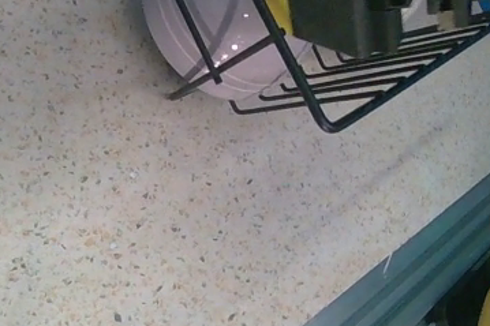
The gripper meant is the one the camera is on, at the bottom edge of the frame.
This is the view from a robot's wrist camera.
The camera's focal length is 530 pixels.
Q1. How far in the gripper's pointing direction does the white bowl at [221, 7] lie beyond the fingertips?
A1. approximately 208 mm

